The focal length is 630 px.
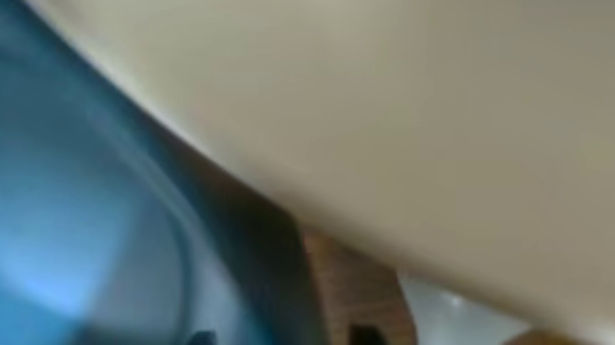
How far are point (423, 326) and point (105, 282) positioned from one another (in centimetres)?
6.4

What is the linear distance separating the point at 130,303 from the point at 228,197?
0.03m

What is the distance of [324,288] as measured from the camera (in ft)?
0.42

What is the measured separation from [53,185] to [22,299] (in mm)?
27

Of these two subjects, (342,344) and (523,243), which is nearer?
(523,243)

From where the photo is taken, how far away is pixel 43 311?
12.8 centimetres

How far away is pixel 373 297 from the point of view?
128 mm

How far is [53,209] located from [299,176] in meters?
0.09

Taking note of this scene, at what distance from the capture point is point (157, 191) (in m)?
0.12

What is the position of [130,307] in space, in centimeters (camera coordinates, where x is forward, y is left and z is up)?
(12.7, 3.6, -2.7)

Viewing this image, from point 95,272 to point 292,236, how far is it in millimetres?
40

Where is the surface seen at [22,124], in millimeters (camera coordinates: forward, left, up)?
(115, 54, 9)

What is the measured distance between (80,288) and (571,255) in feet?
0.33

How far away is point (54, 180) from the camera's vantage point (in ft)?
0.39

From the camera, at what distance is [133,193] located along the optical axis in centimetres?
11.8

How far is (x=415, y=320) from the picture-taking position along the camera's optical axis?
12.7cm

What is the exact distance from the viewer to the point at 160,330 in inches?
5.01

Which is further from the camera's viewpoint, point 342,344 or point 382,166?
point 342,344

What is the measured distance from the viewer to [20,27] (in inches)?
4.15

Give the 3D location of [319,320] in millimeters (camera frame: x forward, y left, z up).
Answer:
(129, -2, -30)
